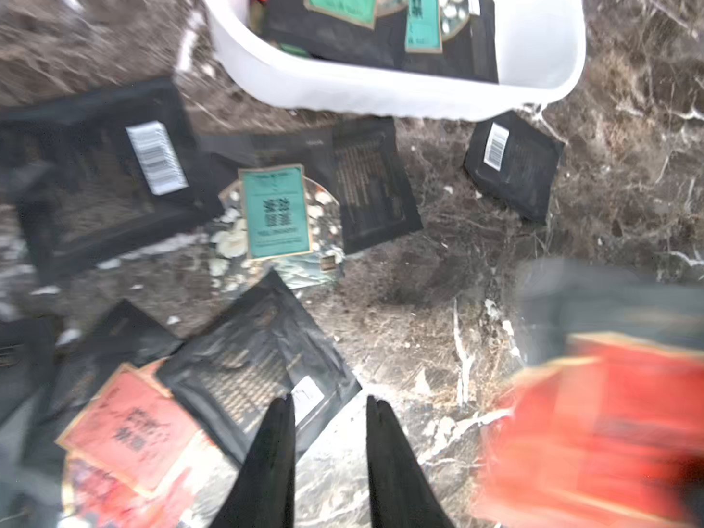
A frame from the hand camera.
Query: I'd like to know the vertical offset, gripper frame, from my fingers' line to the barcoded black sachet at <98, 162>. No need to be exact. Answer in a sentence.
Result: You need 0.04 m up.
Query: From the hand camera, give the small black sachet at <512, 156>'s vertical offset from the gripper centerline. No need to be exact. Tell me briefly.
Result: A correction of 0.02 m up.
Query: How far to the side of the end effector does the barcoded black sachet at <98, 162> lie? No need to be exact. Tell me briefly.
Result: 0.12 m left, more or less.
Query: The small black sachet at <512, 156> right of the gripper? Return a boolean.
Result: True
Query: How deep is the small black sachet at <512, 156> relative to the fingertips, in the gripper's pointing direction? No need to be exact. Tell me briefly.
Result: About 0.20 m along the axis.
